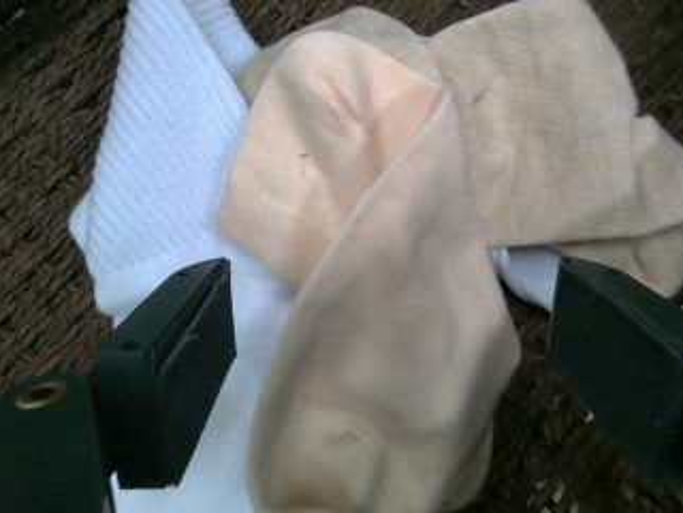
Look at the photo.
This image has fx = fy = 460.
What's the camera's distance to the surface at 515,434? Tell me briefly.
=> About 0.165 meters from the camera.
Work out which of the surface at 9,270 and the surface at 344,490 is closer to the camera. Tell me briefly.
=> It looks like the surface at 344,490 is nearer.
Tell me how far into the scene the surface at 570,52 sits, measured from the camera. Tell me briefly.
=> Estimated at 0.149 meters.
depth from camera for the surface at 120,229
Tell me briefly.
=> Close to 0.139 meters.
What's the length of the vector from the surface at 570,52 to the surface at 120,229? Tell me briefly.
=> Around 0.153 meters.
